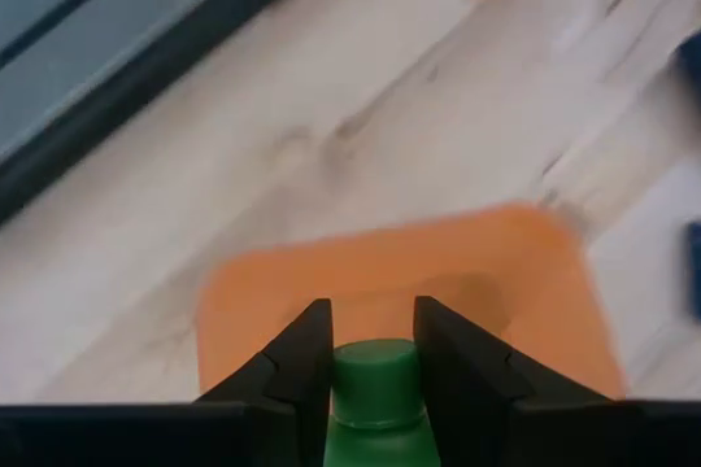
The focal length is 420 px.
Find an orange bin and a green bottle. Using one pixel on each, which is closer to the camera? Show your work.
Orange bin: pixel (492, 260), depth ≈ 20.0 cm
Green bottle: pixel (379, 435), depth ≈ 8.7 cm
Depths: 8.7 < 20.0
Closer: green bottle
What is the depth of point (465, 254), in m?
0.202
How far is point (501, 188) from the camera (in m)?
0.209
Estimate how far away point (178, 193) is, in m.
0.233
